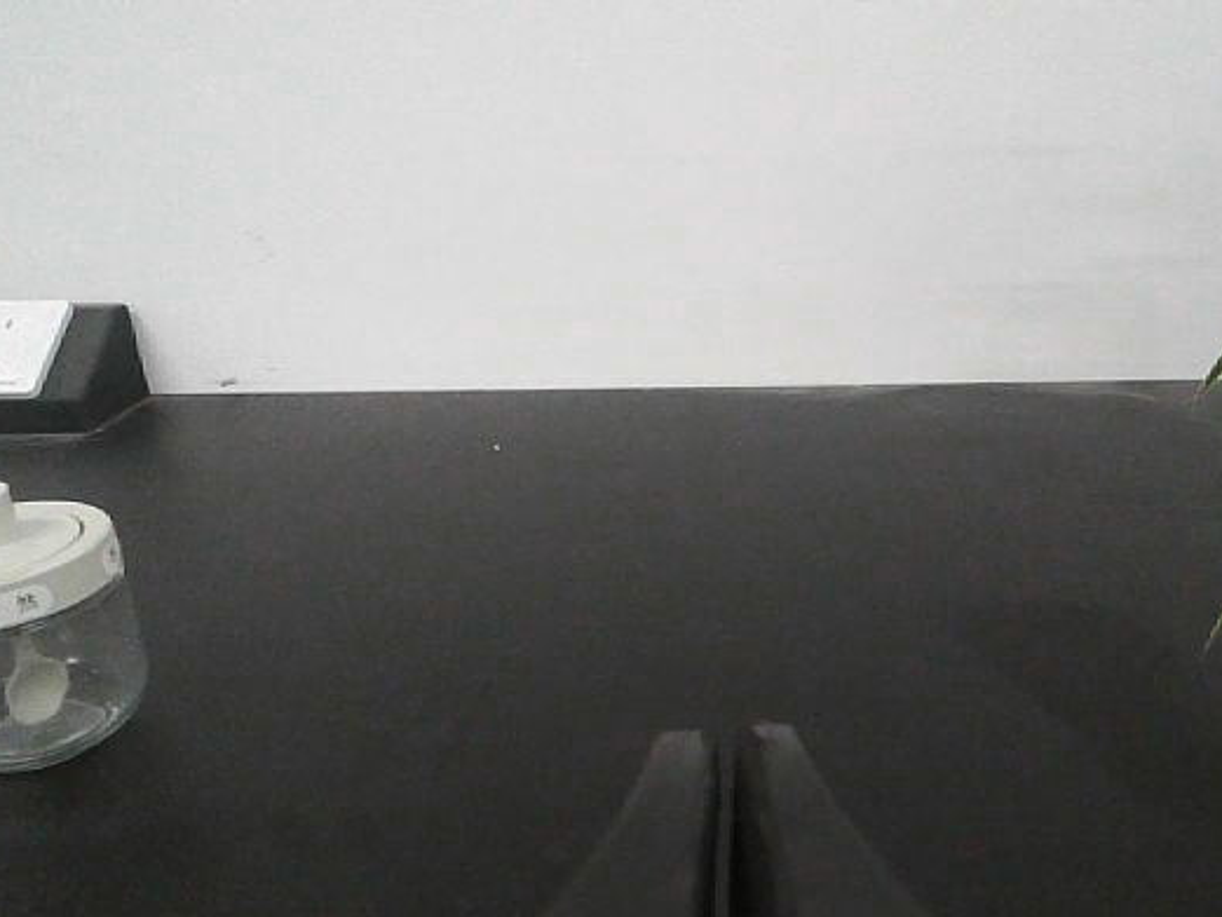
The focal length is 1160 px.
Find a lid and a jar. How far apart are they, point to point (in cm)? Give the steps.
Lid: pixel (43, 552), depth ~ 41.3 cm
Jar: pixel (57, 646), depth ~ 41.3 cm
Offset across the image ~ 3.4 cm
Depth offset = 41.3 - 41.3 = 0.0 cm
Distance = sqrt(offset across the image**2 + depth offset**2) = sqrt(3.4**2 + 0.0**2) = 3.4 cm
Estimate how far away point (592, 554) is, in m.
0.59
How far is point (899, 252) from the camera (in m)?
0.84
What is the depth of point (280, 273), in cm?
83.1
